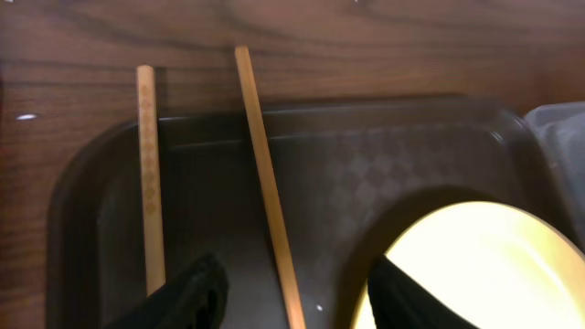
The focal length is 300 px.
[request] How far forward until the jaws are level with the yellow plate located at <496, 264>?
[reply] 2.7 in along the approach axis.
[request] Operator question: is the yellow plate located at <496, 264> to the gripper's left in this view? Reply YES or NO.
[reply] NO
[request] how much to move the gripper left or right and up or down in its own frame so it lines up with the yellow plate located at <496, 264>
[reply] Go 5.0 in right and 2.6 in down.
